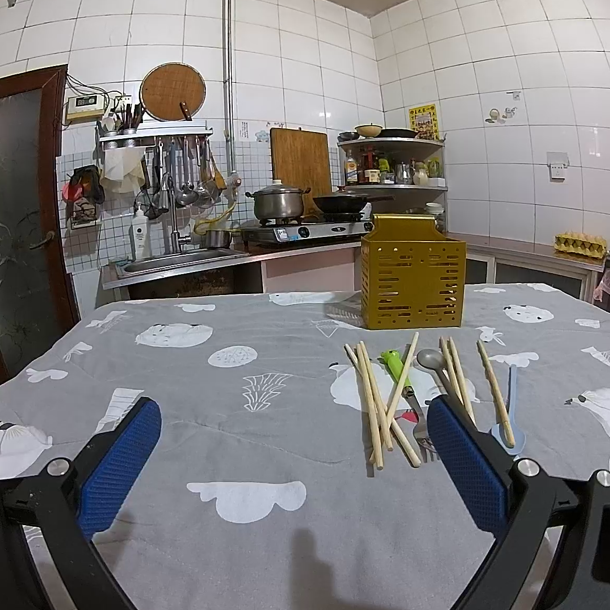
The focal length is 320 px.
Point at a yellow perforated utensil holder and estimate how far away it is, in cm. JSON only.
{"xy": [412, 285], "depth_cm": 43.8}
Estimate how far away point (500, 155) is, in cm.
154.1
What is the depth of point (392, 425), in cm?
24.7
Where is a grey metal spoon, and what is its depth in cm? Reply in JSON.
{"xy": [429, 360], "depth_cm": 34.1}
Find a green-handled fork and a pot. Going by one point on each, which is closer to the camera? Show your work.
Green-handled fork: at (395, 371), depth ≈ 32.7 cm
Pot: at (279, 200), depth ≈ 146.1 cm
Depths: 32.7 < 146.1
Answer: green-handled fork
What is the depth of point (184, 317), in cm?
53.4
